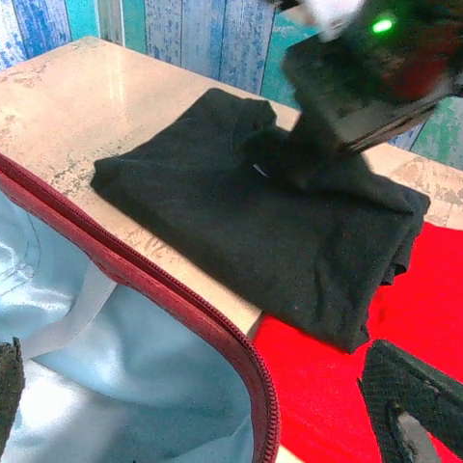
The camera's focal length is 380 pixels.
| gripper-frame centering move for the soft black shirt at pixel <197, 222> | right: 0.5 centimeters, down: 6.8 centimeters |
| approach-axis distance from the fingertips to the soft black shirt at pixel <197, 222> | 22.5 centimeters |
